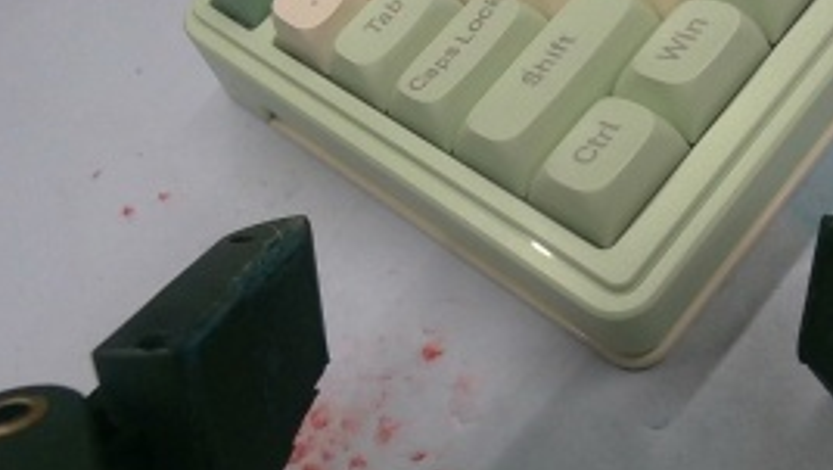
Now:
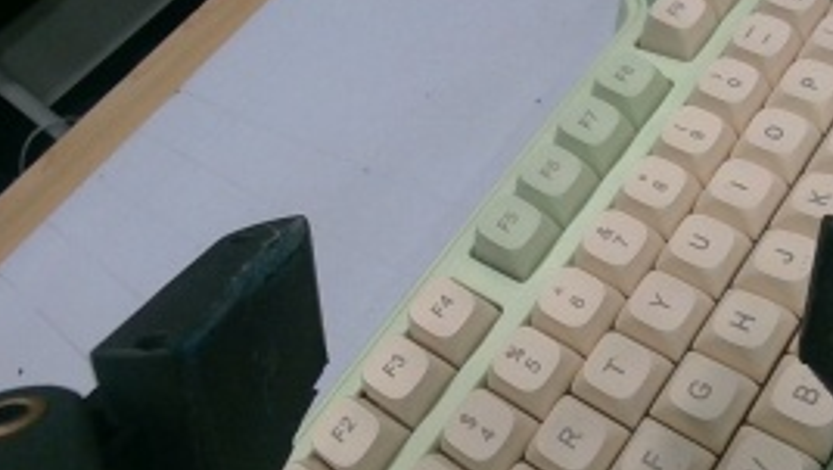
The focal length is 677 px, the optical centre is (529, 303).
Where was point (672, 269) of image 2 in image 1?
out of view
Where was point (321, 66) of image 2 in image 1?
out of view
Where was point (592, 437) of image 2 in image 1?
out of view
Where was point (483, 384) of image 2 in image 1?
out of view
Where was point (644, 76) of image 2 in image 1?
out of view
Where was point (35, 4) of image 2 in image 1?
out of view
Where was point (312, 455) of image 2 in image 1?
out of view
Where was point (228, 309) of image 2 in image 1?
on the gripper
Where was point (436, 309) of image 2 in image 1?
out of view
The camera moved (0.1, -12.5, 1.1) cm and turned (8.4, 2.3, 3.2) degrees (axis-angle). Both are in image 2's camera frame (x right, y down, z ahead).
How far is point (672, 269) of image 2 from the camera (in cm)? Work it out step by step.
Same point in image 1: out of view, so can't triangulate
Estimated depth: about 16.5 cm
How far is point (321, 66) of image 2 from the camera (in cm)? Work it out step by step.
Same point in image 1: out of view, so can't triangulate
Estimated depth: about 31.5 cm
